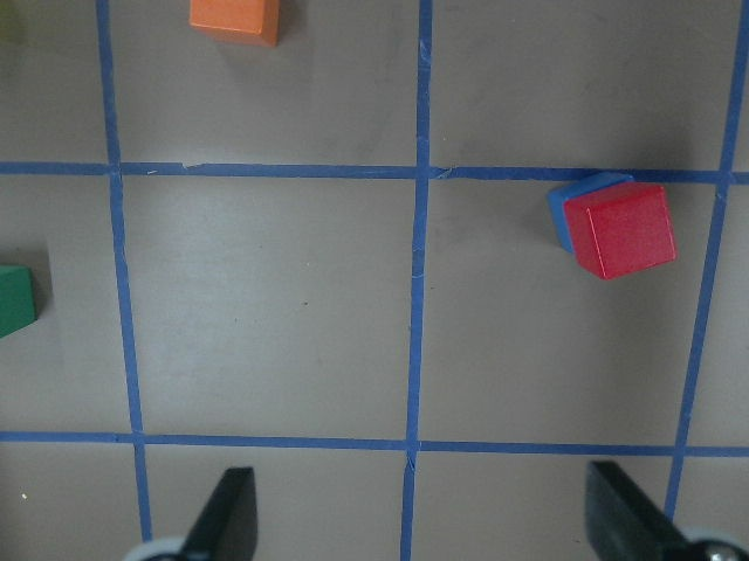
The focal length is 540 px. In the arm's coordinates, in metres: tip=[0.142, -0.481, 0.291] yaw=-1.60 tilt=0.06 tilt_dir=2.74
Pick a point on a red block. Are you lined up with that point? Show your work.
Red block: at (620, 222)
Where the gripper would land: (399, 291)
Offset right in the image ≈ 0.138 m
Offset up in the image ≈ 0.060 m
Image right, in the arm's axes = (cos(yaw), sin(yaw)) = (cos(-1.60), sin(-1.60)) = (-0.029, -1.000)
Image up, in the arm's axes = (-sin(yaw), cos(yaw)) = (1.000, -0.029)
Move = offset right · image right + offset up · image up = 0.138 · (-0.029, -1.000) + 0.060 · (1.000, -0.029) = (0.056, -0.140) m
New position = tip + move = (0.142, -0.481) + (0.056, -0.140) = (0.198, -0.621) m
Distance to move = √(0.056² + (-0.140)²) = 0.151 m
Lined up (within 0.02 m)? 0.151 ≥ 0.02, so no
